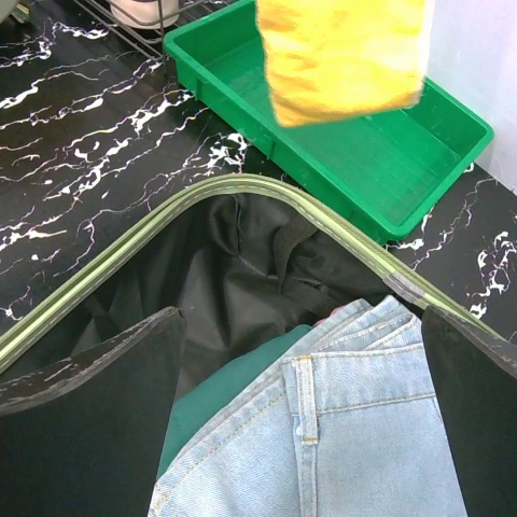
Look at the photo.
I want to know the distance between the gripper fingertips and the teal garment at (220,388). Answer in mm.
approx. 199 mm

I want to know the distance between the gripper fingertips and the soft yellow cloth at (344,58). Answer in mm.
approx. 220 mm

